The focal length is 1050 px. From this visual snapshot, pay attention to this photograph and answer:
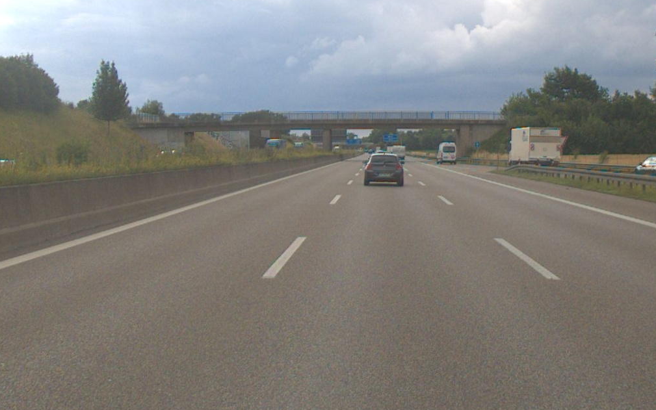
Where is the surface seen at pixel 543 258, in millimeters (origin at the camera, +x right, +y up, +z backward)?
(3148, -757, -15228)

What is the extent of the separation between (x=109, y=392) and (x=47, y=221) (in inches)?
470

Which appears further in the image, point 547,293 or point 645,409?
point 547,293

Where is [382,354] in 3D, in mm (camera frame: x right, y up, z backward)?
(416, -1079, -8019)

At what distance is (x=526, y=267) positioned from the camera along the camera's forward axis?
46.3 feet

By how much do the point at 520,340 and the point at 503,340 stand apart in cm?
15

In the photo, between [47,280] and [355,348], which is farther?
[47,280]

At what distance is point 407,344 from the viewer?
8512mm

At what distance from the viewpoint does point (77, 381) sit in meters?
7.28

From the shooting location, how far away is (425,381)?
7.17 meters

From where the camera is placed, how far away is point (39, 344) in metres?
8.58

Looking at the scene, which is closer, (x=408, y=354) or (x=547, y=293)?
(x=408, y=354)

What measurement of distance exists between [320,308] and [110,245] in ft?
26.5

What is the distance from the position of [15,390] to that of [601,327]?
502 cm

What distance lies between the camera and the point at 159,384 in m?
7.09

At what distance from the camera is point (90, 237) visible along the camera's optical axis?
1944cm

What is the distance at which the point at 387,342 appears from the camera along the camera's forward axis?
8613 millimetres

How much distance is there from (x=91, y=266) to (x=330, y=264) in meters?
3.21

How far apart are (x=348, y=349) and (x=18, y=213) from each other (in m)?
10.1

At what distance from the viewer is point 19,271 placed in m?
13.9

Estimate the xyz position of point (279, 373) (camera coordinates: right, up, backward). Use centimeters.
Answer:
(-33, -112, -749)

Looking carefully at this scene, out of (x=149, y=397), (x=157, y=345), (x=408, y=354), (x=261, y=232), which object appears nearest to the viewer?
(x=149, y=397)

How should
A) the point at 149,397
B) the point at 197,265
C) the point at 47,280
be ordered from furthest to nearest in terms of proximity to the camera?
1. the point at 197,265
2. the point at 47,280
3. the point at 149,397
